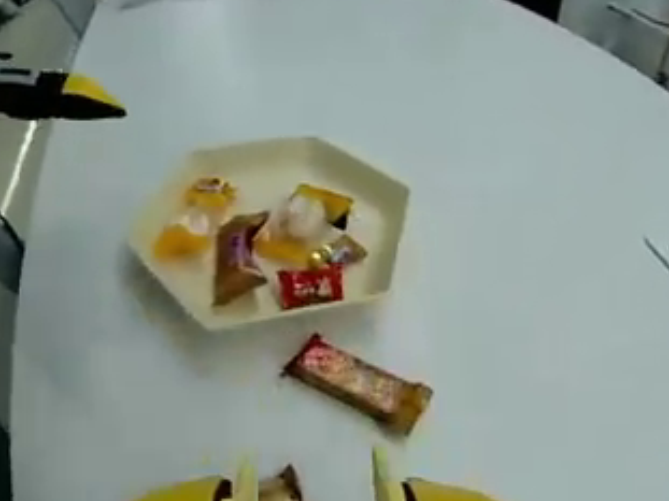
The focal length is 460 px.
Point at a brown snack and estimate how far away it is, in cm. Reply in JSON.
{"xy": [396, 403], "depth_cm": 25.4}
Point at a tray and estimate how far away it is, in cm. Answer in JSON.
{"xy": [267, 168], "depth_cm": 40.0}
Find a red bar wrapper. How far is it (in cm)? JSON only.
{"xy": [310, 287], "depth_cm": 29.8}
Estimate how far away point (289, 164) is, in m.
0.405
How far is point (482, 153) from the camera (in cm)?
46.1
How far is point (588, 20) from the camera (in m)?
2.032
